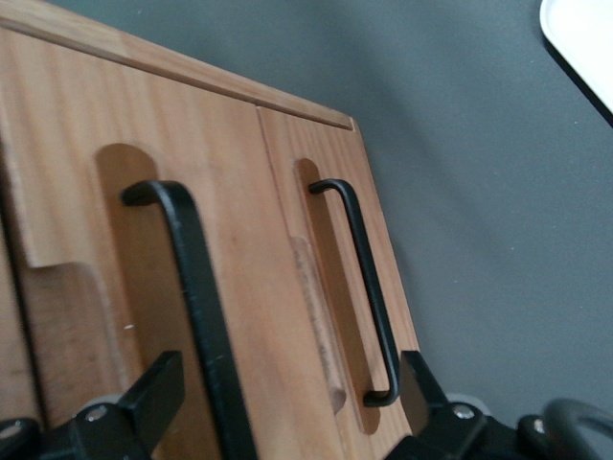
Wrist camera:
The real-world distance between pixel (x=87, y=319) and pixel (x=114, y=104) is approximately 9.4 cm.
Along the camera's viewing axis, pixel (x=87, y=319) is 13.7 cm out.
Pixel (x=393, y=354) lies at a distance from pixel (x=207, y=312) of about 15.8 cm.
